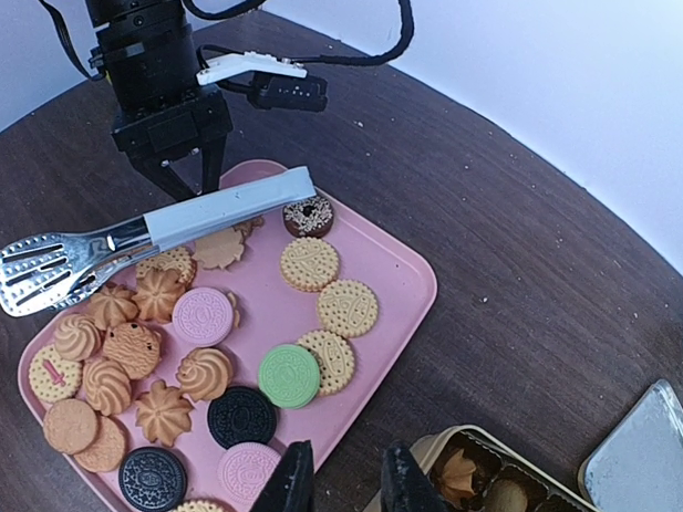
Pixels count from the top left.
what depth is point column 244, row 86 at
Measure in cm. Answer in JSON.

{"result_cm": 23.0}

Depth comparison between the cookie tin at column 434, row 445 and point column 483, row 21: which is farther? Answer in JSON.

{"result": "point column 483, row 21"}

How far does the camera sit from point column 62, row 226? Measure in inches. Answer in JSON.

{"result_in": 11.4}

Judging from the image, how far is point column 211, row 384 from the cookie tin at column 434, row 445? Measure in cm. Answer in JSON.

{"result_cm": 14.6}

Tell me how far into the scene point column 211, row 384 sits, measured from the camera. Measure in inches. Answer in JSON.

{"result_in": 8.9}

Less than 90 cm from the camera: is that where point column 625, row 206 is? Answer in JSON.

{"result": true}

